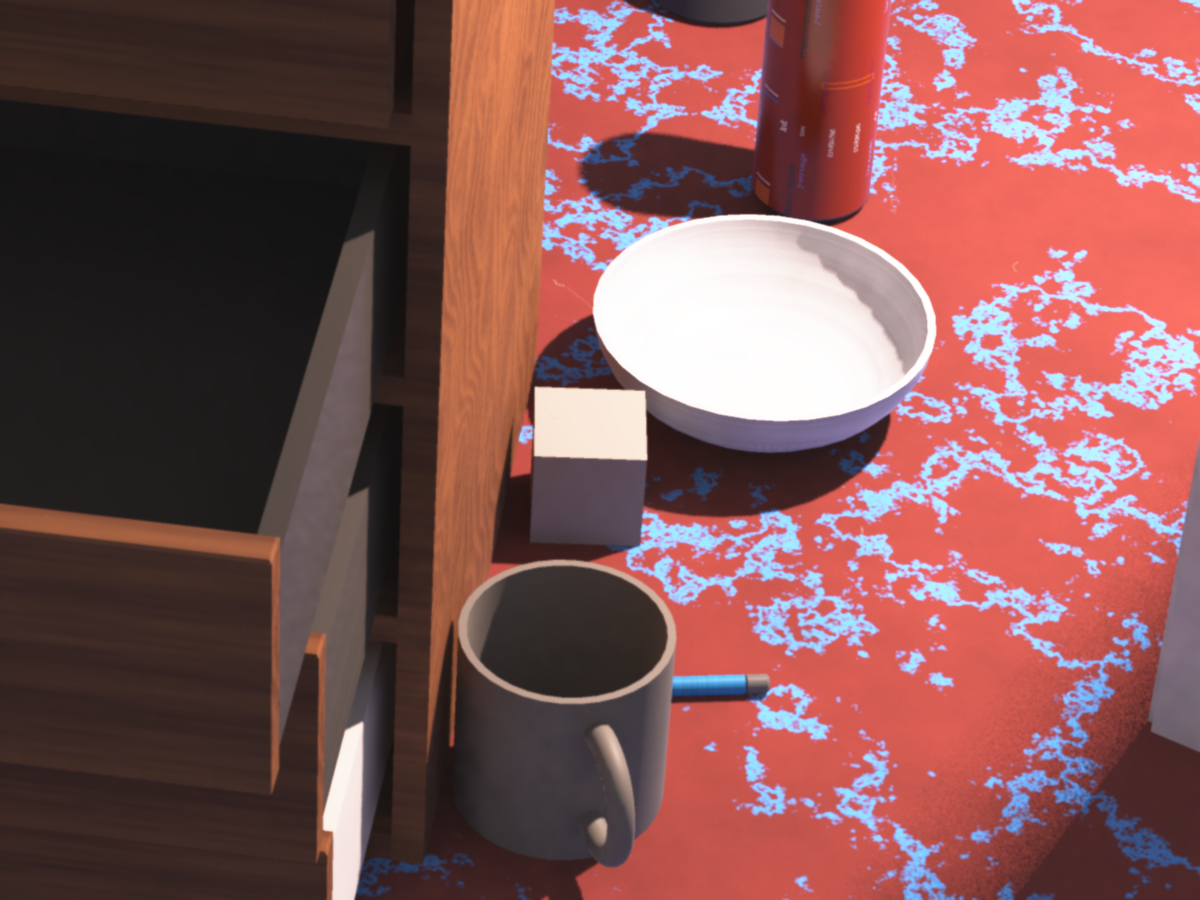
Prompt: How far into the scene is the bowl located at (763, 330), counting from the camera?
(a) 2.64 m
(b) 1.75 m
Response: b

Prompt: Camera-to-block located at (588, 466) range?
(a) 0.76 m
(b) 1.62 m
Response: b

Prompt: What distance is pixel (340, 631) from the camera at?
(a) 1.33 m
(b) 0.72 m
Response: a

